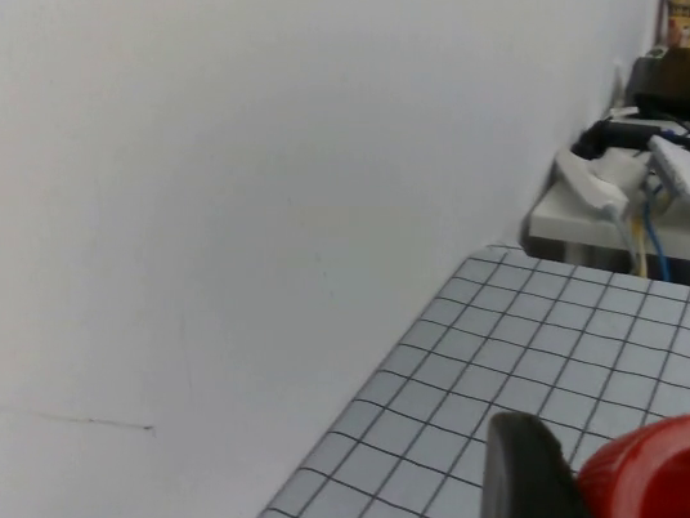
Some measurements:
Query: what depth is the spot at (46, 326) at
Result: approx. 36.6 cm
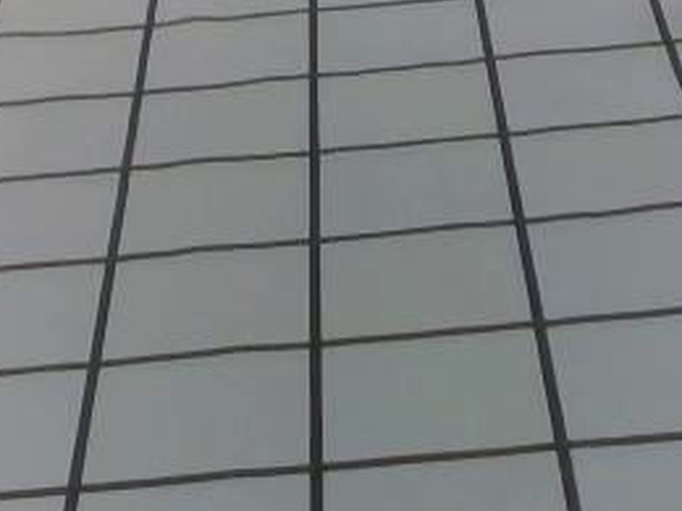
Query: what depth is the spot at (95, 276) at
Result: approx. 38.5 cm
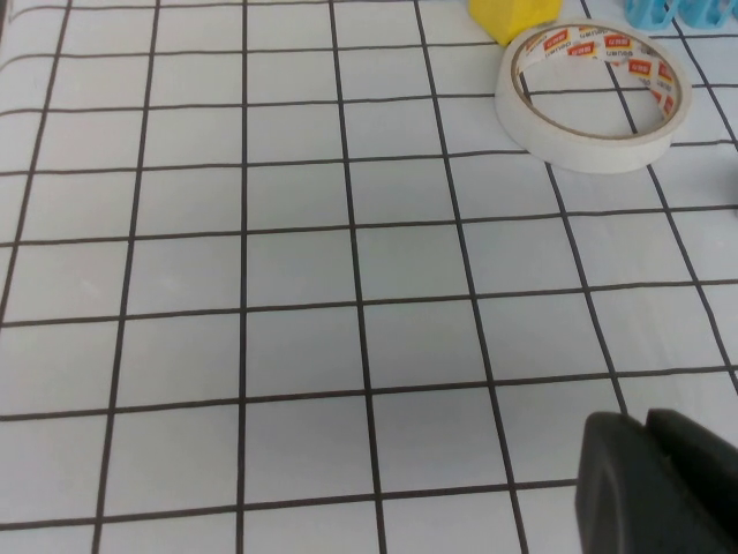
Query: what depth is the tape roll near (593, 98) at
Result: approx. 37.7 cm
